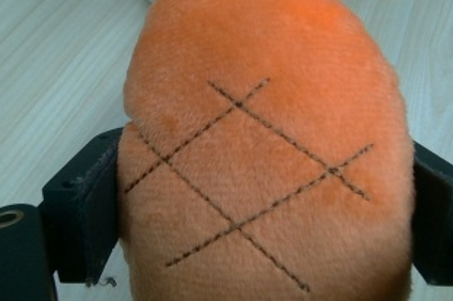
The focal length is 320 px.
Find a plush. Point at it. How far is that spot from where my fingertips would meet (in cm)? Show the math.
Where the fingertips would meet: pixel (247, 147), depth ≈ 11.4 cm
Plush: pixel (265, 157), depth ≈ 6.3 cm
Ahead = object depth - fingertip depth = 6.3 - 11.4 = -5.1 cm
Right of the fingertips ≈ 0.0 cm
Down from the fingertips ≈ -0.1 cm
Straight-line distance = √(ahead² + right² + down²) = √((-5.1)² + 0.0² + (-0.1)²) = 5.1 cm
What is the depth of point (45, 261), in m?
0.053
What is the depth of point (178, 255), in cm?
6.5
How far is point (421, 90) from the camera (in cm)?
22.9
